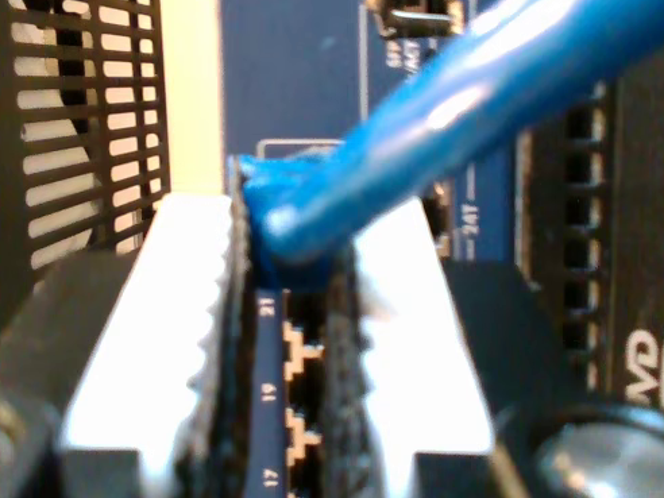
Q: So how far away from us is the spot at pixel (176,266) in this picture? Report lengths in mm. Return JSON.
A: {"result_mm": 90}
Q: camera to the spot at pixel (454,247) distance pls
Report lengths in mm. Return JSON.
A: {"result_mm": 126}
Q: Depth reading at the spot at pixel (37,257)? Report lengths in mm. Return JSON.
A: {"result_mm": 378}
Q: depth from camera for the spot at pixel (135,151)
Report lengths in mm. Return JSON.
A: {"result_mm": 499}
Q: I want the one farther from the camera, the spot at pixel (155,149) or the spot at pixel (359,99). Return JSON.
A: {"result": "spot at pixel (155,149)"}
